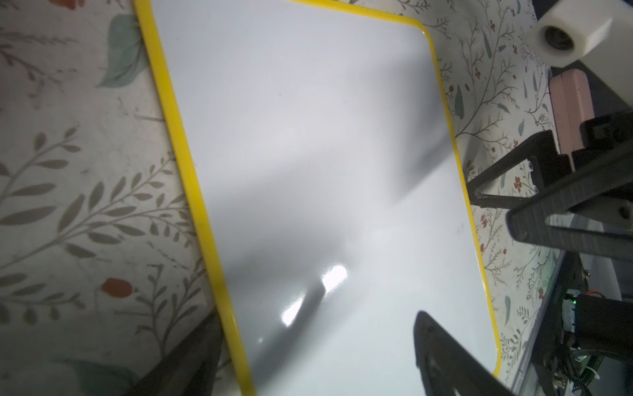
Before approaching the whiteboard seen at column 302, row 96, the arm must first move 0.3in to the left and 3.1in up.
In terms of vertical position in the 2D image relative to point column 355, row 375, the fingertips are further up.
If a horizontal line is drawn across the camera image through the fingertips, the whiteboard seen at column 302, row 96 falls above it.
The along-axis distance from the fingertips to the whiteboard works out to 2.9in.
